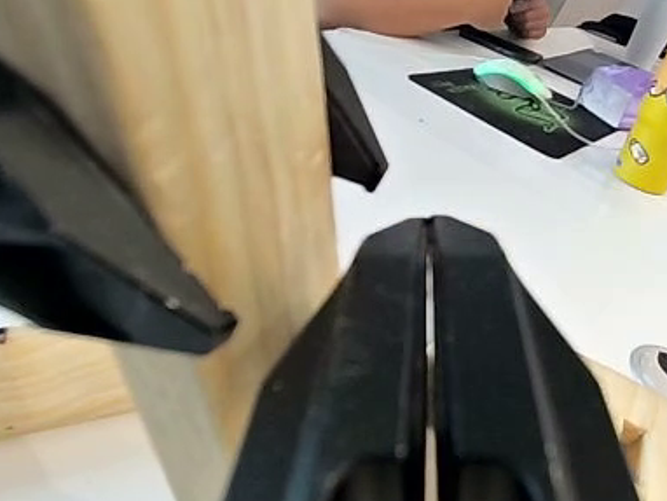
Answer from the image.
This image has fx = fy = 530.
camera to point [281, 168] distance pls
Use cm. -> Roughly 9.3 centimeters from the viewpoint.
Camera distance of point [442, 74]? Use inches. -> That's 25.7 inches.
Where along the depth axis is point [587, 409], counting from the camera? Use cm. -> 6.0 centimeters or so.
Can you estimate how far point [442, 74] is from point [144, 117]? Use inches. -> Approximately 25.2 inches.
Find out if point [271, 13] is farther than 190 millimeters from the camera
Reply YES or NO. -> NO
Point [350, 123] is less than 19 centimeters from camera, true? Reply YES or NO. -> YES
